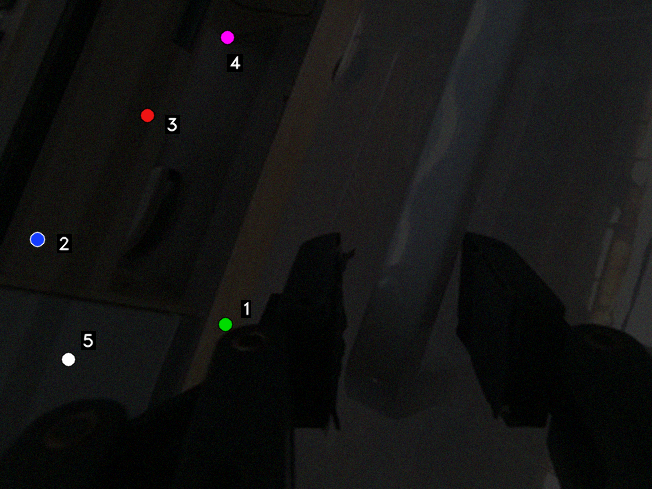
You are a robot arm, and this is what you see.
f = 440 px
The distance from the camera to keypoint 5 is 1.30 meters.
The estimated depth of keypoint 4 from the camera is 1.98 meters.
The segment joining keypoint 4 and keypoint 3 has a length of 0.84 meters.
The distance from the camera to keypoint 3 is 1.34 meters.
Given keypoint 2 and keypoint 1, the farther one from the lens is keypoint 2.
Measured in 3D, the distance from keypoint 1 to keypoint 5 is 1.05 meters.
